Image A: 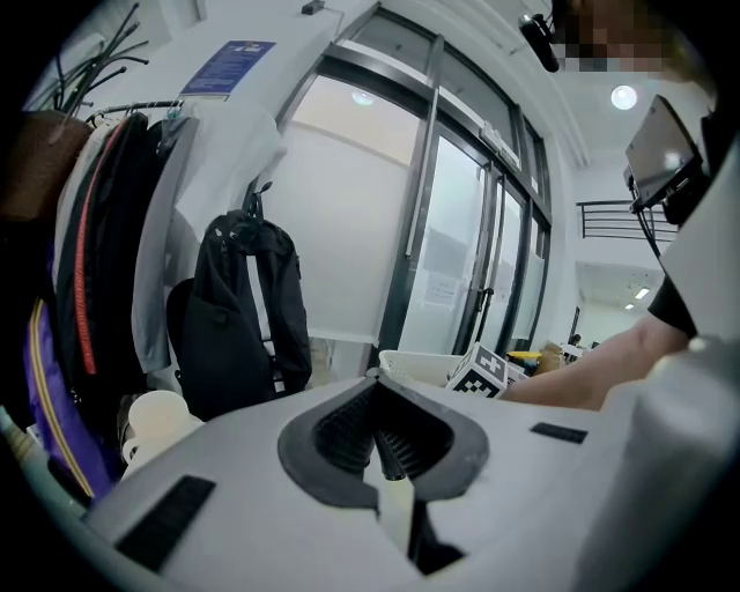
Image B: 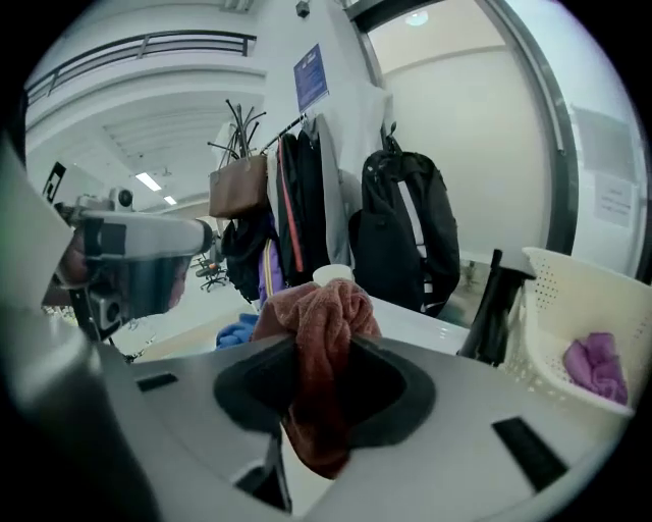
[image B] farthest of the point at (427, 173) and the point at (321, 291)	The point at (427, 173).
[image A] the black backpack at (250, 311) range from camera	36 centimetres.
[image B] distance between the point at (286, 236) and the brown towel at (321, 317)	63 centimetres.
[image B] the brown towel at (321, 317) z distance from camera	10 centimetres.
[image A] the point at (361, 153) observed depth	94 centimetres.
